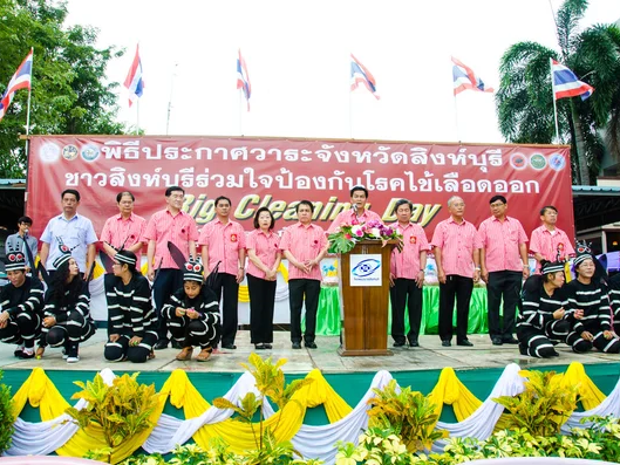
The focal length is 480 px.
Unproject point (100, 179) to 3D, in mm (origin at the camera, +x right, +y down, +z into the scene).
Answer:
(-3031, -762, 6934)

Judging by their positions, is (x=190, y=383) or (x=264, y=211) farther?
(x=264, y=211)

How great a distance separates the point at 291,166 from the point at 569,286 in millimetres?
4039

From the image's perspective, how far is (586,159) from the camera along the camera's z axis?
51.8 ft

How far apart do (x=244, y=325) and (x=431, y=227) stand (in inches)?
125

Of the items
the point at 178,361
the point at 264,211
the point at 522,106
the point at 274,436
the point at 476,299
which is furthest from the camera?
the point at 522,106

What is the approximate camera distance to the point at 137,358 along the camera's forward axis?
12.6ft

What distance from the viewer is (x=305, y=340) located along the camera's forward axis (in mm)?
4824

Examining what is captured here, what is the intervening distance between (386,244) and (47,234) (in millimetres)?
3648

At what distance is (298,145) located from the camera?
717cm

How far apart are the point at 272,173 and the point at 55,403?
15.3ft

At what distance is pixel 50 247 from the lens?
17.2 ft

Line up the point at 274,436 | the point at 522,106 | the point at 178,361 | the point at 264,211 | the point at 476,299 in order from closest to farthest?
the point at 274,436 → the point at 178,361 → the point at 264,211 → the point at 476,299 → the point at 522,106

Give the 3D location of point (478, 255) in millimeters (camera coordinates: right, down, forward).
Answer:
(1877, 260, 5317)

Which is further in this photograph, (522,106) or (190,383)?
(522,106)

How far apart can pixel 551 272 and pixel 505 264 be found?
0.86 metres

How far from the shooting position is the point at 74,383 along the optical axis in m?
3.05

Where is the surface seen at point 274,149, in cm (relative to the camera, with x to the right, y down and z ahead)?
(-52, -124, 715)

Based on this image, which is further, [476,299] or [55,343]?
[476,299]

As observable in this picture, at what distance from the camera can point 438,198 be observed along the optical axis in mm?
7285

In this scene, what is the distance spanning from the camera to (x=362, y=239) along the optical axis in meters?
4.20

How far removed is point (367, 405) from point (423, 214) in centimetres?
469

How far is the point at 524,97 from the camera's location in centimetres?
1666
